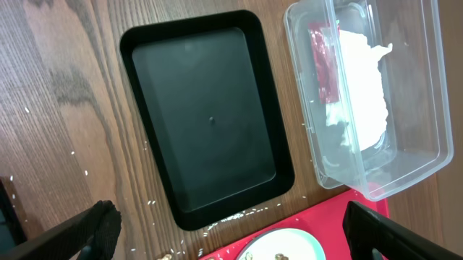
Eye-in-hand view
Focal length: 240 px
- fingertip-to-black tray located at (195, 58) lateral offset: 5 centimetres left.
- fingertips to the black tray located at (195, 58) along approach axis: 28 centimetres.
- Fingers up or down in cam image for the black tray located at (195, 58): Up.
